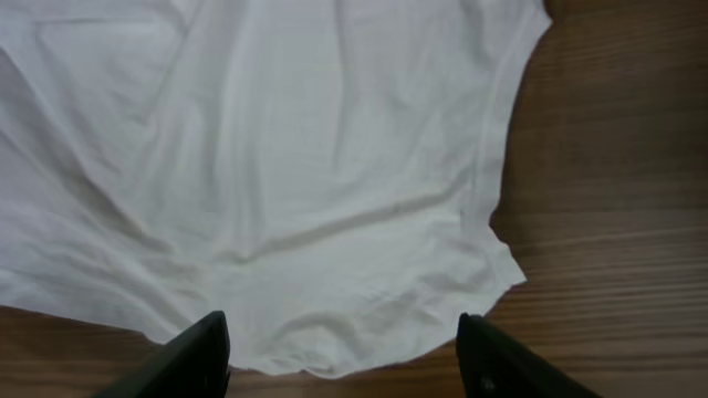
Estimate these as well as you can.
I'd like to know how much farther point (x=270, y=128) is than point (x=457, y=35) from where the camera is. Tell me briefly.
Around 1.6 inches, I think.

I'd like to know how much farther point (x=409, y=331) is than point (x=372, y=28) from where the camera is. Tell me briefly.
Around 2.9 inches, I think.

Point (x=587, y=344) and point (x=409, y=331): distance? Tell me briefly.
That's roughly 6.4 inches.

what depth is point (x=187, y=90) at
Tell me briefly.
11.4 inches, roughly.

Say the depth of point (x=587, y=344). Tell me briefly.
12.7 inches from the camera.

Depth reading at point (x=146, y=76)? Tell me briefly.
Approximately 11.4 inches.

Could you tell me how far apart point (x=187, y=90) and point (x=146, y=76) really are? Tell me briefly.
roughly 1.4 inches

